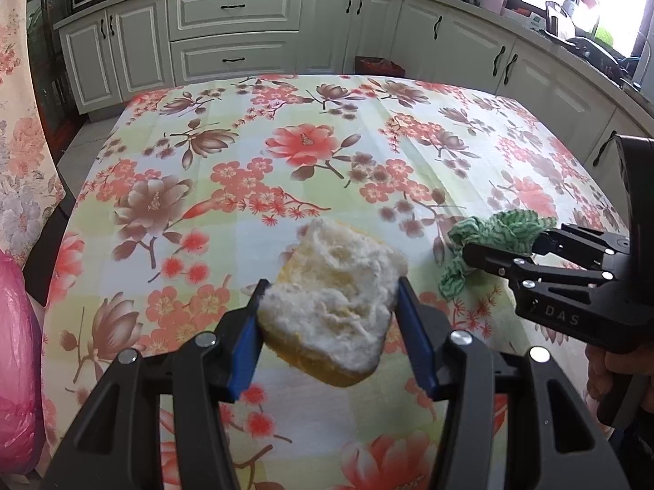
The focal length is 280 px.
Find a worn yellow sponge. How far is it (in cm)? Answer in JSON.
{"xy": [335, 308], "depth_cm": 10.0}
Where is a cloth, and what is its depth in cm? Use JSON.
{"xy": [494, 229], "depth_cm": 18.9}
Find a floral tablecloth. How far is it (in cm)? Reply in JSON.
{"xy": [290, 136], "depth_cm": 29.2}
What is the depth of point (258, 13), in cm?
117.2
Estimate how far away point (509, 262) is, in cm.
15.8
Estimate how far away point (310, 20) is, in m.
1.277
